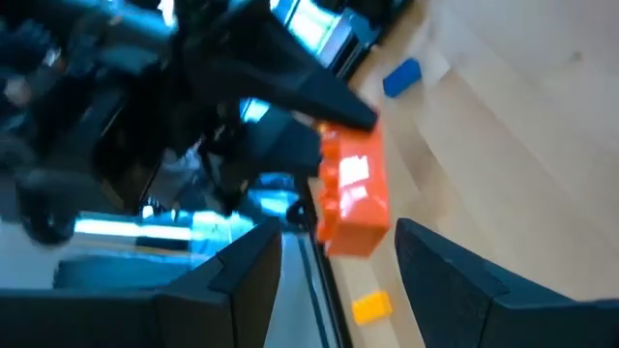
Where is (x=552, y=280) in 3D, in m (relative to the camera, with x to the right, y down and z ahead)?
(0.236, 0.102, 0.304)

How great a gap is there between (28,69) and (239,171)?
0.115 meters

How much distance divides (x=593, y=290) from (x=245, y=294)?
349 millimetres

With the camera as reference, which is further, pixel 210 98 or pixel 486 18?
pixel 486 18

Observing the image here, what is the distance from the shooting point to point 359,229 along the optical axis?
11.7cm

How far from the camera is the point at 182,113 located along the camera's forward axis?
0.536ft

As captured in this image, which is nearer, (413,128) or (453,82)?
(453,82)

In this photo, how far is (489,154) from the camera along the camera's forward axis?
14.97 inches

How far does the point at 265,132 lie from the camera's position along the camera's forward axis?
192mm

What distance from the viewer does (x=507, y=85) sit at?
375 mm

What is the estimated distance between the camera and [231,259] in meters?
0.074

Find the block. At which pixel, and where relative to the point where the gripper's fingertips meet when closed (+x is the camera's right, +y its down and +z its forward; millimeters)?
(354,193), offset (6, -13, 9)

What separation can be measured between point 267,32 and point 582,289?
1.135 feet

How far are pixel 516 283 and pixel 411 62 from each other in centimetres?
51.1

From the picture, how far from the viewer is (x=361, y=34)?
60.8 centimetres

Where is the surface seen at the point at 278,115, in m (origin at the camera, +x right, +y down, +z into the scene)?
(-0.022, -0.040, 0.200)

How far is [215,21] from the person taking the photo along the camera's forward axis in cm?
13.4

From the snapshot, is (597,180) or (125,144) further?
(597,180)
